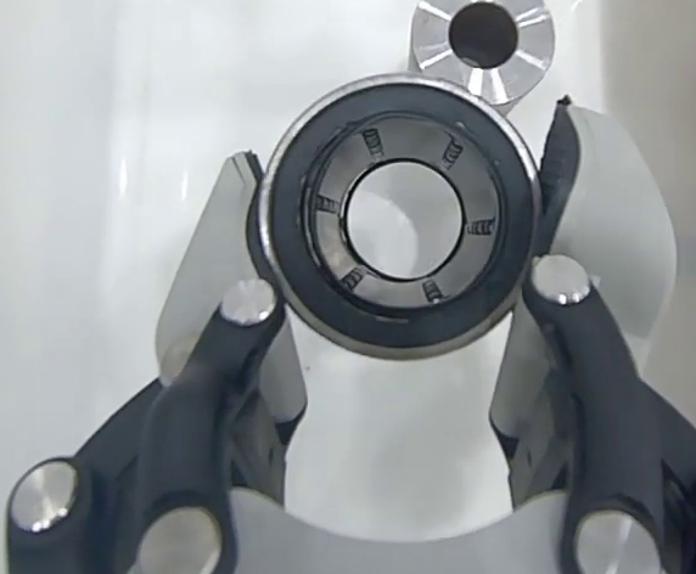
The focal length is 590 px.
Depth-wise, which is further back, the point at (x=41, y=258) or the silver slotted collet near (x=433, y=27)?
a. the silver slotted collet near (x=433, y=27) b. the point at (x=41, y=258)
b.
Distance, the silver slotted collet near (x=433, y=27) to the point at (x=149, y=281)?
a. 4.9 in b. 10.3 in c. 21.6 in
a.
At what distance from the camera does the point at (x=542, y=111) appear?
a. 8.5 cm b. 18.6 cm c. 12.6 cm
b.
